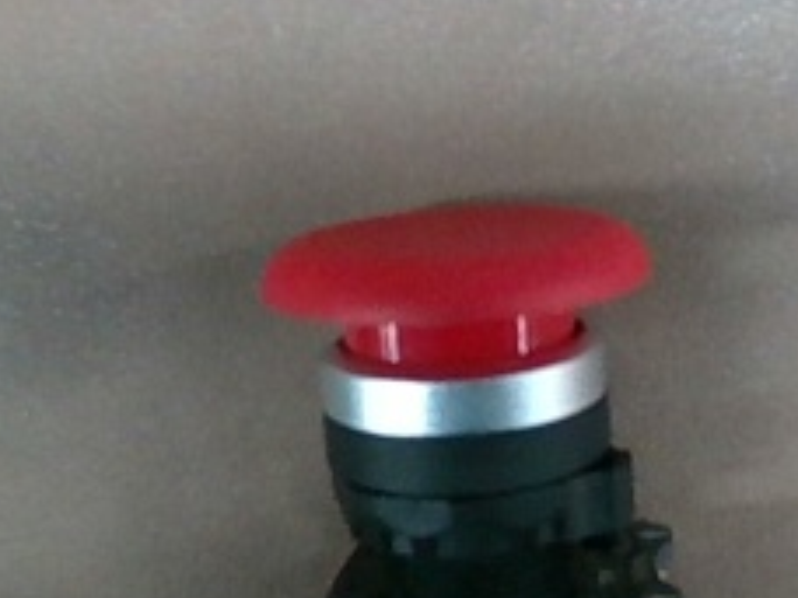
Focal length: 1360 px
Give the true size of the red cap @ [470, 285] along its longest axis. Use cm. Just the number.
3.8

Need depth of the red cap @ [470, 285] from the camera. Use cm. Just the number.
13.3

